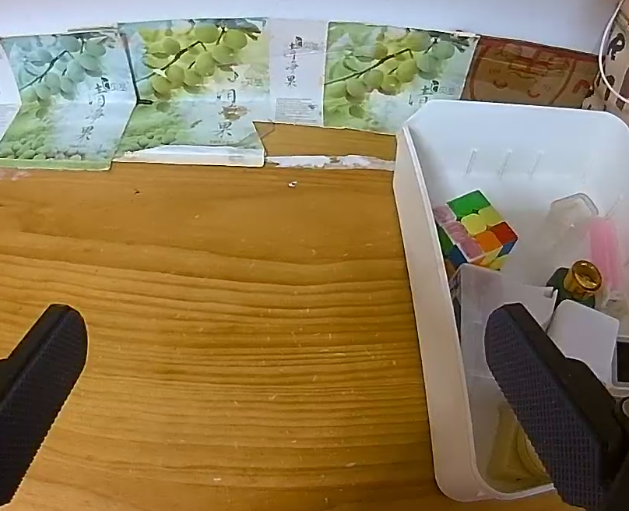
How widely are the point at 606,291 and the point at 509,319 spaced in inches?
13.04

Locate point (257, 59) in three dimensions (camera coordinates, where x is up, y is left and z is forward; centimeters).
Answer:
(19.9, 5.8, 45.8)

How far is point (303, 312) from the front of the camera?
0.364 meters

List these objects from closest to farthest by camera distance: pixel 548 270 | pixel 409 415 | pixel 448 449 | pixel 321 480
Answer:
pixel 448 449 < pixel 321 480 < pixel 409 415 < pixel 548 270

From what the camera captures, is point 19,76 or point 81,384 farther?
point 19,76

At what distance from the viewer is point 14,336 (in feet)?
1.067

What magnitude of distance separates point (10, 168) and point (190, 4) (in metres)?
0.255

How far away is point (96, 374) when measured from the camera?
0.319 m

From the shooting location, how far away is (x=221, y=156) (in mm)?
449

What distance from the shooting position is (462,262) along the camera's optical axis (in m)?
0.335

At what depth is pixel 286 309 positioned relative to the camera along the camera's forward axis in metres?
0.365

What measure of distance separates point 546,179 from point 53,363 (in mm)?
483

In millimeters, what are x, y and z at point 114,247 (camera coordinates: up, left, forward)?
(3, 168, 383)

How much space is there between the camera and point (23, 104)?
1.575ft

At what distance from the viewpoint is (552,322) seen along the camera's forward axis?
32.1 cm

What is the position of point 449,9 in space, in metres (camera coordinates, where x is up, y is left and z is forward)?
(0.233, -0.137, 0.410)

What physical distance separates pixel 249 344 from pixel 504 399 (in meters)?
0.192

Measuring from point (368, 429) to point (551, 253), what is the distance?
0.234m

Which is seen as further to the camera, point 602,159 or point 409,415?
point 602,159

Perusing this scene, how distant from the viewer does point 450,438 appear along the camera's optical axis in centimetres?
26.0

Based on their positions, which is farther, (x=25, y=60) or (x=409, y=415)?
(x=25, y=60)

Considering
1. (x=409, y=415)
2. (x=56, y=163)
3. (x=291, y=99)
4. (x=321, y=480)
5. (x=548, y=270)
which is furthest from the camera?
(x=291, y=99)

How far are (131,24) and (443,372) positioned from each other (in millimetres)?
417
